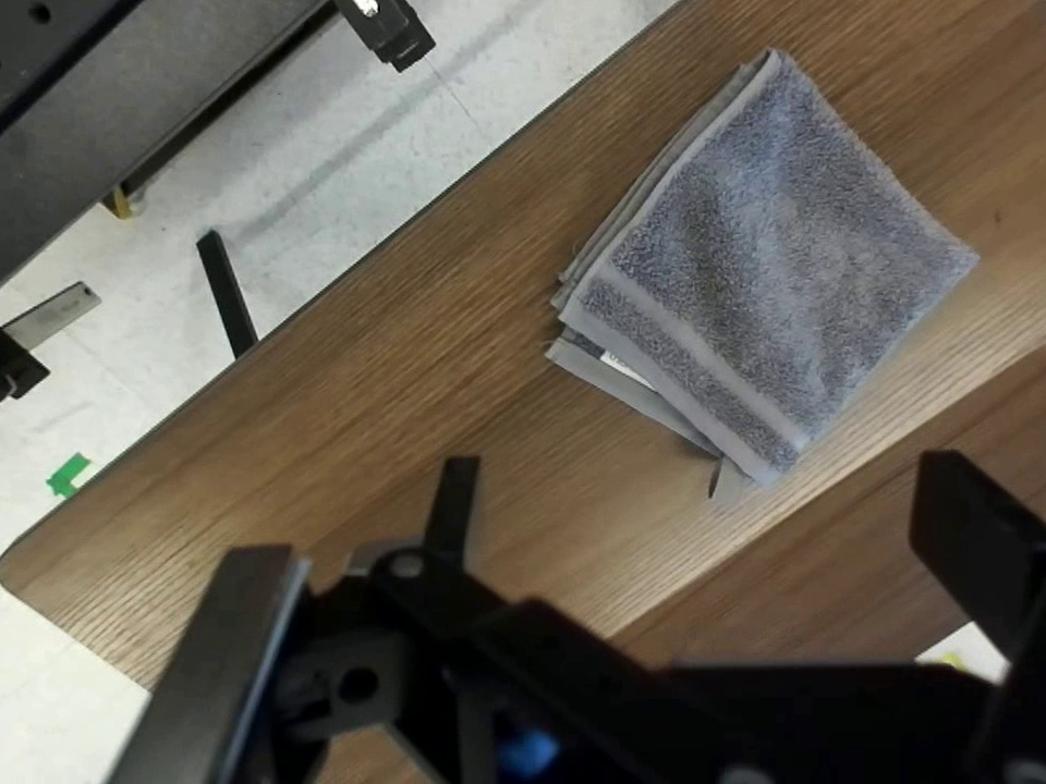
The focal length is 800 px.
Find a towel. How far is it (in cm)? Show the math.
Pixel: (775, 250)
Edges: (636, 409), (870, 150)
Apparent size = sqrt((870 - 636)^2 + (409 - 150)^2) = 349 px
Actual size: about 18.4 cm
Distance = focal length * actual size / apparent size = 800 * 18.4 / 349 = 42.2 cm
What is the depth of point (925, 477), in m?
0.158
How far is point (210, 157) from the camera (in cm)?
106.9
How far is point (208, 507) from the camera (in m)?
0.464
